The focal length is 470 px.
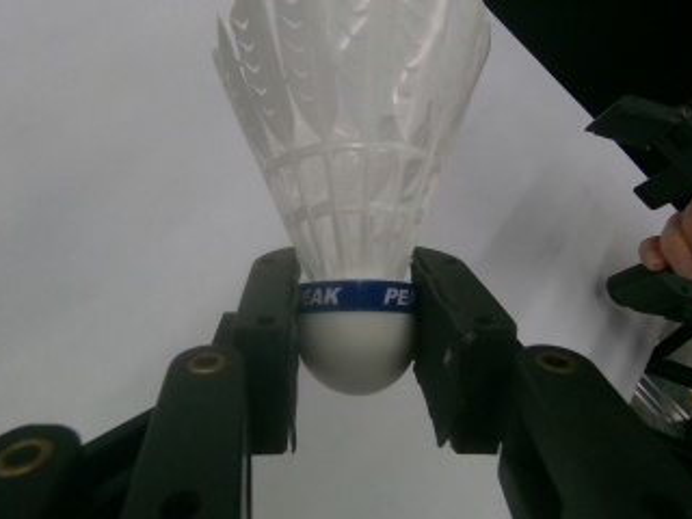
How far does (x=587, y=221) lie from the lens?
1.254 ft

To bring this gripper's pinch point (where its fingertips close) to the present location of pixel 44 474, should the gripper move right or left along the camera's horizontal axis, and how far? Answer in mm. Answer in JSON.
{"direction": "left", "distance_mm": 35}

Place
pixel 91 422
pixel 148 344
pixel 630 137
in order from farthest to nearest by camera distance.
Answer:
1. pixel 630 137
2. pixel 148 344
3. pixel 91 422

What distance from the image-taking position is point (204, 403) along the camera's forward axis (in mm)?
60

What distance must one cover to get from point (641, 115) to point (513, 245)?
110 mm

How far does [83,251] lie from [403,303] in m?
0.171

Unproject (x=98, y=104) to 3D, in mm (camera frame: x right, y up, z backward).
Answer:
(-128, 80, -231)

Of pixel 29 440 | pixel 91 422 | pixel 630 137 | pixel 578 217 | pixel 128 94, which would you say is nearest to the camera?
pixel 29 440

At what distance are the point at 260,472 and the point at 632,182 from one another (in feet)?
1.324

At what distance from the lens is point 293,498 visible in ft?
0.677

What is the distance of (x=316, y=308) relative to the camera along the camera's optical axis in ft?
0.288

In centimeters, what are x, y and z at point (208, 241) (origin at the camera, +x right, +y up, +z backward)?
(-7.0, 0.9, -23.2)

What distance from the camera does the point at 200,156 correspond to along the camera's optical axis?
9.72 inches

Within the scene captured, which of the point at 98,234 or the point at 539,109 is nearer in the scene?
the point at 98,234

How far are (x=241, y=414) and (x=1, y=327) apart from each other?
0.174 metres

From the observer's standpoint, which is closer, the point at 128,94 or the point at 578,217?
the point at 128,94

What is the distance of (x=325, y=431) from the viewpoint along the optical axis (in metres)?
0.224

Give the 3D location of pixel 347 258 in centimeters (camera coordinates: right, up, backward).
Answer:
(0.0, 0.0, -9.0)

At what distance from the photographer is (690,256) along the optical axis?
275mm

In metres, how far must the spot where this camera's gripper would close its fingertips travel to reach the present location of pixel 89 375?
0.137

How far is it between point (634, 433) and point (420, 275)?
45mm

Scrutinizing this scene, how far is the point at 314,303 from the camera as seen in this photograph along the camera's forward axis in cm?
8.8

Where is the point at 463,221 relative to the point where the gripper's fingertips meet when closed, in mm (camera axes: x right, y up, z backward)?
(76, 32, -207)

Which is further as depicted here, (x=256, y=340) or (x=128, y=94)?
(x=128, y=94)

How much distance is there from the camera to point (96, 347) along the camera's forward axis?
19.1 centimetres

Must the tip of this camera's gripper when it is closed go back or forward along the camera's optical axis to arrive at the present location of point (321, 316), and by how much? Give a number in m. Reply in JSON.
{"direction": "back", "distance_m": 0.025}
